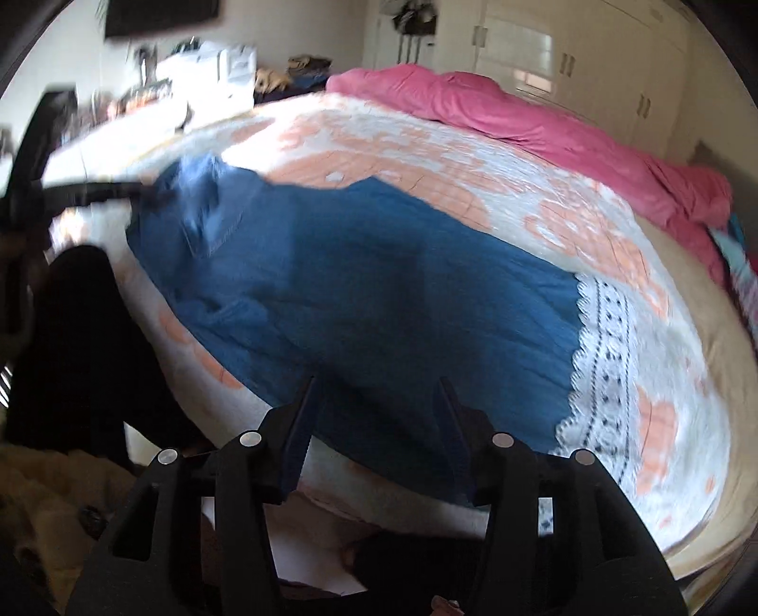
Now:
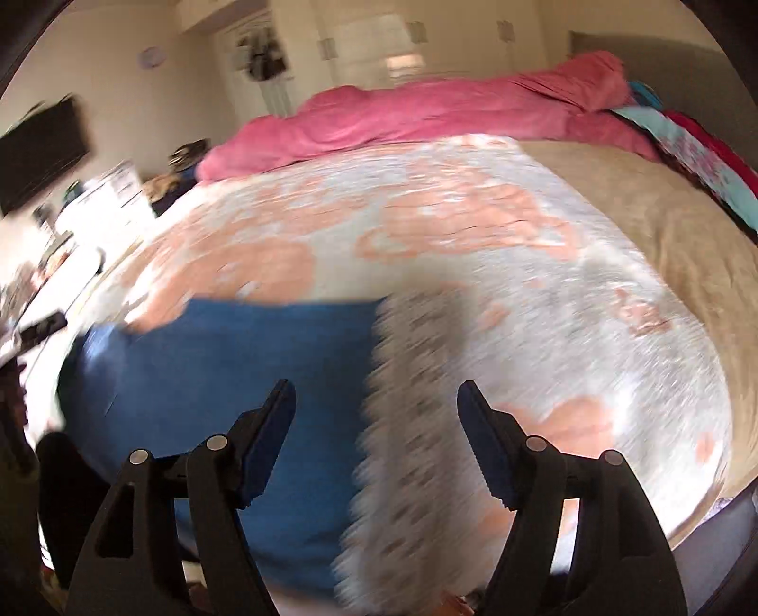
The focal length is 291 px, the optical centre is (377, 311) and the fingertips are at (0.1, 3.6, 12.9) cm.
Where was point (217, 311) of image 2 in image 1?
[403, 203]
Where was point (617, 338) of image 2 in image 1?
[684, 382]
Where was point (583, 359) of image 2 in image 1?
[671, 382]
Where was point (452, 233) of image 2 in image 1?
[593, 254]
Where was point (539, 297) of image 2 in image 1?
[649, 330]
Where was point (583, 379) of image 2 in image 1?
[672, 393]
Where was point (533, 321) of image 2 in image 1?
[648, 342]
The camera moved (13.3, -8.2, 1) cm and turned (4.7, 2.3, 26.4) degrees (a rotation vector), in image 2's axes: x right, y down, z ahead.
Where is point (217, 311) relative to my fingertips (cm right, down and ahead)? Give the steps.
Same point in image 1: (403, 203)
Lens distortion: too large to triangulate
Depth ≈ 26.9 cm
Right of the camera ≈ -16.5 cm
Down from the camera ≈ 0.0 cm
From the fingertips = (right, down, depth) - fingertips = (-16.5, 0.0, 26.9) - (0.1, 3.6, 12.9) = (-16.6, -3.6, 14.0) cm
Between the fingers? no
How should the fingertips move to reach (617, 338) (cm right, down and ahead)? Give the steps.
Same point in image 1: (684, 382)
Lens distortion: too large to triangulate
Depth ≈ 16.2 cm
Right of the camera ≈ 18.0 cm
Down from the camera ≈ 2.0 cm
From the fingertips = (right, down, depth) - fingertips = (18.0, 2.0, 16.2) - (0.1, 3.6, 12.9) = (17.9, -1.6, 3.3) cm
Between the fingers? no
